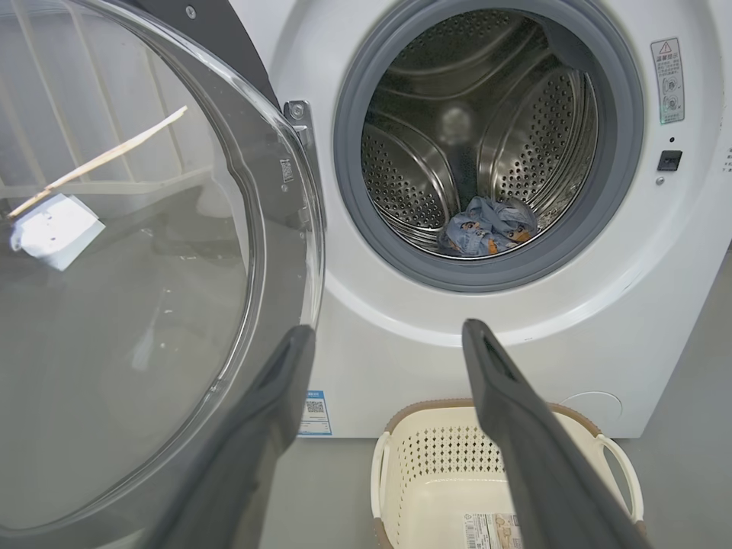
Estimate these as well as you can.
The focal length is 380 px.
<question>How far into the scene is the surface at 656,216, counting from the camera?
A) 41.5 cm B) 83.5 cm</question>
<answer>A</answer>
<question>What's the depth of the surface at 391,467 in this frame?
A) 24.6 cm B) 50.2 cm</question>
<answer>B</answer>
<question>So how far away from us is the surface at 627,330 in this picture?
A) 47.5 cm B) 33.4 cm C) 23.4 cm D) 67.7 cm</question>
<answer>A</answer>
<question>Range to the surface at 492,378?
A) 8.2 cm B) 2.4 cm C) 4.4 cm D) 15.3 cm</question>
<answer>A</answer>
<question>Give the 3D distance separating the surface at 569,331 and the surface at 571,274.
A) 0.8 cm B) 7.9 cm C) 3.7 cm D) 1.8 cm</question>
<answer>B</answer>
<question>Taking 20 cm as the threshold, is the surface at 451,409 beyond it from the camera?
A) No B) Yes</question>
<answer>B</answer>
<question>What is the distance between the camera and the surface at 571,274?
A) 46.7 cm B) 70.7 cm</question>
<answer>A</answer>
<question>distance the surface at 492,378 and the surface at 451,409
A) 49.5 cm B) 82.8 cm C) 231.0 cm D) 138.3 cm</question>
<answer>A</answer>
